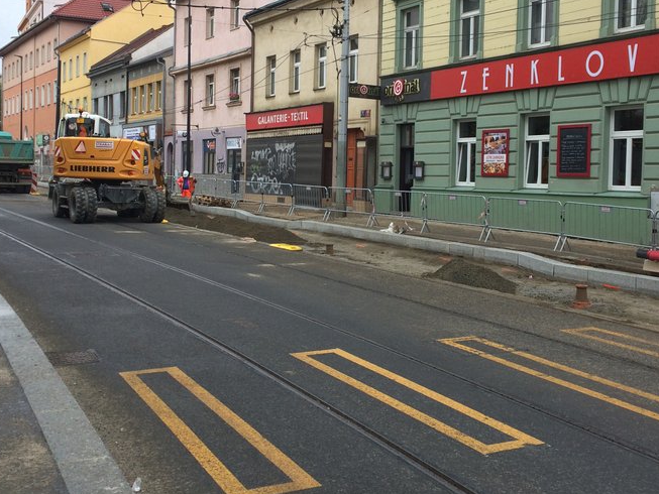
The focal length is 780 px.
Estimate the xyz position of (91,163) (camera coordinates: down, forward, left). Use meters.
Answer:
(-2.29, 21.51, 6.52)

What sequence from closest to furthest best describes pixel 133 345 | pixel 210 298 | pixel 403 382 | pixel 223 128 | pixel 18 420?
pixel 18 420
pixel 403 382
pixel 133 345
pixel 210 298
pixel 223 128

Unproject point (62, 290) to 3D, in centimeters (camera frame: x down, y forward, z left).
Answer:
(57, 1047, 352)

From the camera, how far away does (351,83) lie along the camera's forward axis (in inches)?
974

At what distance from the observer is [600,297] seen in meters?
11.5

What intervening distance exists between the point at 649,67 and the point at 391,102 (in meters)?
9.36

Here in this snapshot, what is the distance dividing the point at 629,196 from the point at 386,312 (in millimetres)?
8918

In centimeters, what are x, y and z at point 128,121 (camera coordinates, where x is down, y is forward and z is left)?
(-791, 4916, 1262)

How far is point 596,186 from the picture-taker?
678 inches

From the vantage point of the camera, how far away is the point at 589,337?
8423mm

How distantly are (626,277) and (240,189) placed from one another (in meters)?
17.0

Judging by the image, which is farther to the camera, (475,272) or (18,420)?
(475,272)

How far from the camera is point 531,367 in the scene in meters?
6.95

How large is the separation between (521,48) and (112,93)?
38580mm

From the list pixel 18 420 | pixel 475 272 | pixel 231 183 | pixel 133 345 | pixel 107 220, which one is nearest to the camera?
pixel 18 420

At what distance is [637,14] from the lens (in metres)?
16.4

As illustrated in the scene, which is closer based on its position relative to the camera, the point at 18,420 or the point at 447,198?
the point at 18,420

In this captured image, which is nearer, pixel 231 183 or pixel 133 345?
pixel 133 345

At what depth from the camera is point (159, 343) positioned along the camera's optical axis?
24.9 feet

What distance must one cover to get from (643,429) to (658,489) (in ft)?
3.39

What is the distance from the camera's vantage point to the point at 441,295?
11.1 meters

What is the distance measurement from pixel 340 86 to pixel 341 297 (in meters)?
14.4

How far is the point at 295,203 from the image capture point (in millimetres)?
24074
